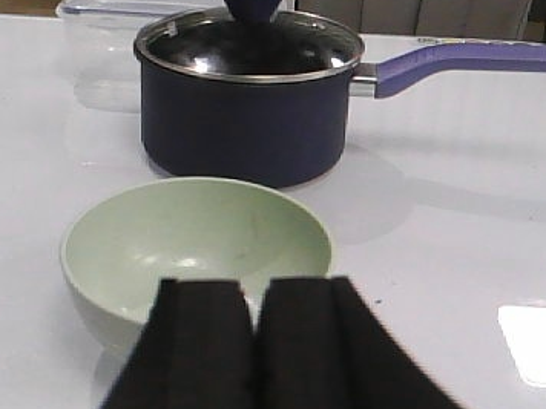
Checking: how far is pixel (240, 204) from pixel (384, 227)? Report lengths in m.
Approximately 0.121 m.
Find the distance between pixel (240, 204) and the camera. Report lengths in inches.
Approximately 17.4 in.
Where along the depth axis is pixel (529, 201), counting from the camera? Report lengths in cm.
Approximately 56.4 cm.
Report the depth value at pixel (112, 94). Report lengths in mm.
Approximately 688 mm.
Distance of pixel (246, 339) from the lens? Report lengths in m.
Approximately 0.102 m.
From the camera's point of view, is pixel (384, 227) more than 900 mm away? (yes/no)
No.
